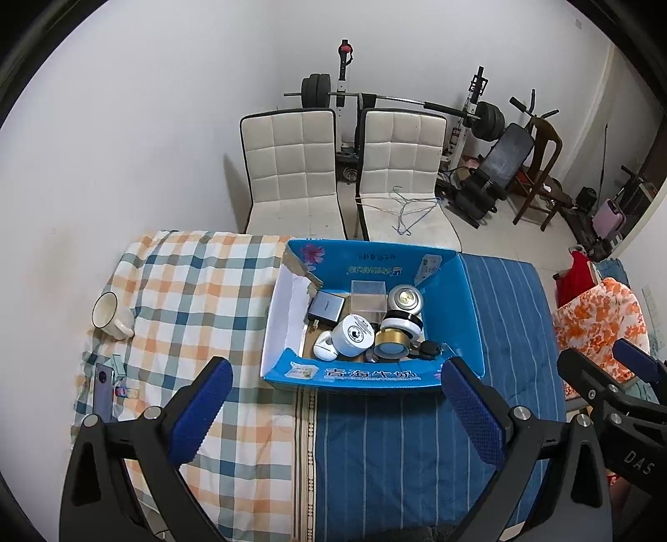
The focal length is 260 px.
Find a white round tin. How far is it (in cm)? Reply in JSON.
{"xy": [354, 334], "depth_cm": 43.7}
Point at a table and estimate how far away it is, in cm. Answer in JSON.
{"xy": [417, 459], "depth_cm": 36.4}
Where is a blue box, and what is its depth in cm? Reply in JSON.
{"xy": [469, 309], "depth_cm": 40.7}
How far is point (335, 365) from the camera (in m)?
0.437
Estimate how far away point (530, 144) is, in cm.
133.9
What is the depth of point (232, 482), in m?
0.327
